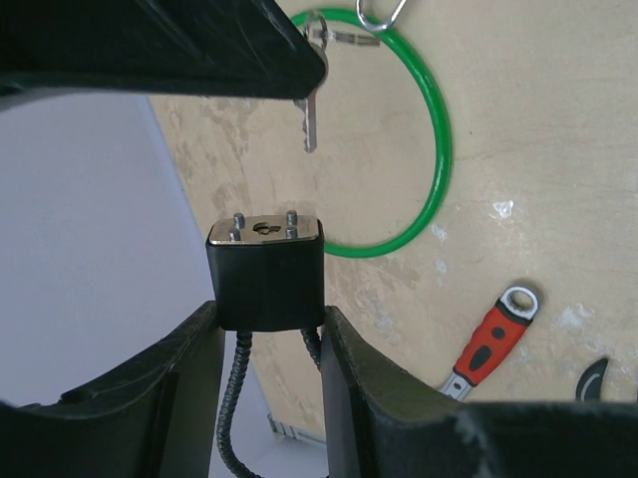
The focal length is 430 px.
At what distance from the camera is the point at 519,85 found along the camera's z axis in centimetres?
34.0

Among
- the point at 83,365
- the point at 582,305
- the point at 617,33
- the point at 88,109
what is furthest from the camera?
the point at 88,109

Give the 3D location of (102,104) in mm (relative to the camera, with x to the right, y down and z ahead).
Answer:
(-364, -226, 696)

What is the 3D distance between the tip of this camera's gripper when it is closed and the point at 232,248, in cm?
4.0

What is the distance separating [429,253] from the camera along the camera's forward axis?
1.468ft

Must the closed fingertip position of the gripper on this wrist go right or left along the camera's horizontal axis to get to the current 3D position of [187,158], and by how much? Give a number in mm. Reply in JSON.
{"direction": "left", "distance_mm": 199}

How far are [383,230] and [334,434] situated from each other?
391 millimetres

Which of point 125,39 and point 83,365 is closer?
point 125,39

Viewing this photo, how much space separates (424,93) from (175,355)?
1.147 ft

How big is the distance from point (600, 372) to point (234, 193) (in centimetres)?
48.8

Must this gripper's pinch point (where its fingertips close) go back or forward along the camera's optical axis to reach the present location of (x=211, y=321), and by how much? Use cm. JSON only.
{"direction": "back", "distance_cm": 2.8}

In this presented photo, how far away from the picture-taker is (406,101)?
0.41m

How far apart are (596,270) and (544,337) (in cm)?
8.1

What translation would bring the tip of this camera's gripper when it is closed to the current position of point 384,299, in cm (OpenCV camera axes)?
(9.2, 4.6, 36.4)

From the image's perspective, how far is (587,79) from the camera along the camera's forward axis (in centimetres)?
31.1

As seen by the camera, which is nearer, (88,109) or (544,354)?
(544,354)

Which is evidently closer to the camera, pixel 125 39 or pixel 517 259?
pixel 125 39

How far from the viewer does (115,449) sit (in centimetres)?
5.2

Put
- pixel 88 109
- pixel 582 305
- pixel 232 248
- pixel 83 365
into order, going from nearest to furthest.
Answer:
pixel 232 248
pixel 582 305
pixel 83 365
pixel 88 109

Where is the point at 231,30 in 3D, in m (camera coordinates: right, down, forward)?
(-0.023, -0.055, 0.112)

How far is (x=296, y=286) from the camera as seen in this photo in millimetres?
121

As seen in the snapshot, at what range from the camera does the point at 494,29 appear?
33.8cm

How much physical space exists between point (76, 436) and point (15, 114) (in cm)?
73.5

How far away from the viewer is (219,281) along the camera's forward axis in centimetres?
12.0

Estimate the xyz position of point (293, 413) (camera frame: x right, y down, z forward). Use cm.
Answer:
(-4.6, 30.9, 75.1)

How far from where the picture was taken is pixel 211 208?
2.288 feet

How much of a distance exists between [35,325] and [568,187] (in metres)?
0.68
